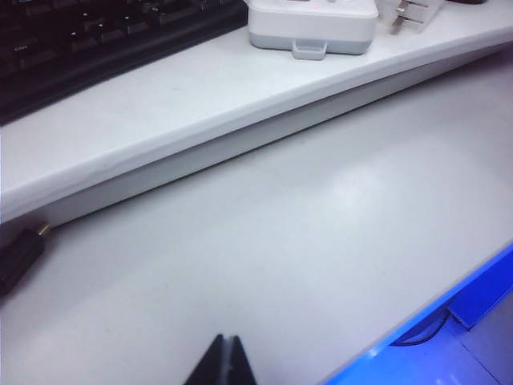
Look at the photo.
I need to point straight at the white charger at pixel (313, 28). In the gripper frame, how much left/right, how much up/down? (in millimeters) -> Move 41 mm right and 57 mm up.
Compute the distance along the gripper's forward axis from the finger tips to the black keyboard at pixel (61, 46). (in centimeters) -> That'd be 16.8 cm.
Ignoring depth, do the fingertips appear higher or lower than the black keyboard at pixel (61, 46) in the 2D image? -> The fingertips are lower in the 2D image.
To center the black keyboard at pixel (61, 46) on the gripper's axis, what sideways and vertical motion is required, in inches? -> Go 4.5 in left and 2.0 in up.
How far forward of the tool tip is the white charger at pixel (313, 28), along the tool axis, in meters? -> Around 0.207 m forward.
